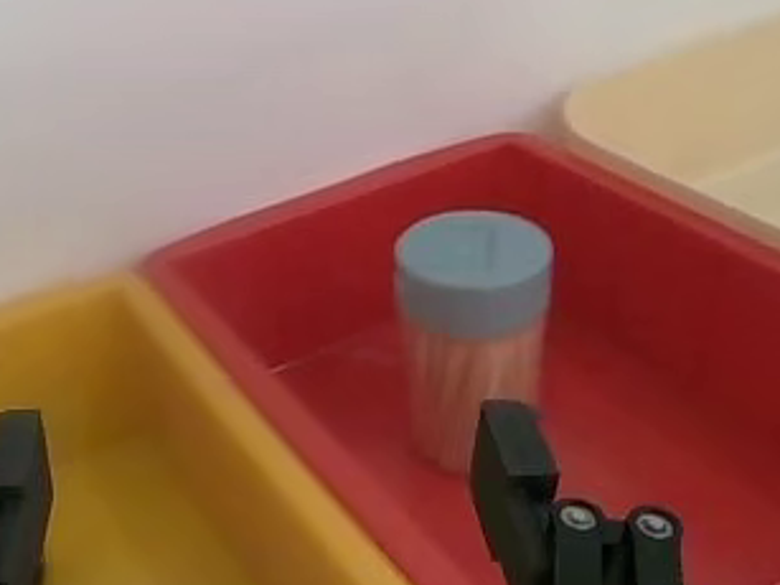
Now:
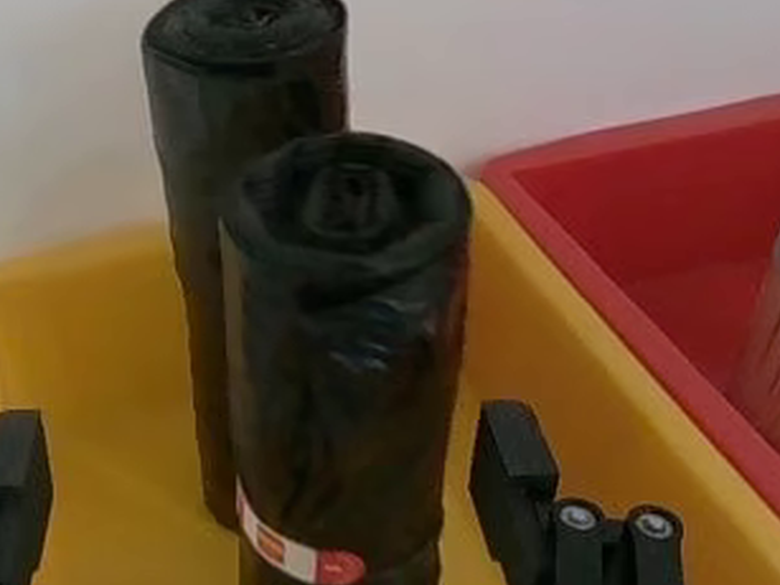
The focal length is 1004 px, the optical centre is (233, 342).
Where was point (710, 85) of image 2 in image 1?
[340, 159]
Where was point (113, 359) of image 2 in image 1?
out of view
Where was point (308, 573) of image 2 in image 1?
out of view
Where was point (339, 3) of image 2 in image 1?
out of view
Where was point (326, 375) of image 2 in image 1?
out of view
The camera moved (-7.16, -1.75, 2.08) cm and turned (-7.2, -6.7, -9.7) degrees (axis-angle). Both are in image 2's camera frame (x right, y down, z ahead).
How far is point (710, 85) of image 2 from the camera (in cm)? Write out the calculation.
Same point in image 1: (340, 159)
Lens distortion: small
With the camera's turn undone = (340, 159) rotated by (7.2, 6.7, 9.7) degrees = (508, 52)
Shift in x = 508 - 710 = -202 px
Pixels from centre = 508 - 233 = 275 px
Depth = (focal length · move right - pixels from centre · move ahead) / shift = (1004 · (-7.16) - 275 · 2.08) / (-202) = (-7188.64 - 572) / (-202) = -7760.64 / (-202) = 38.4 cm
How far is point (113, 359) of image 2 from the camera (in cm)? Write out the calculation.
Same point in image 1: out of view, so can't triangulate
Depth by eye ≈ 35.5 cm
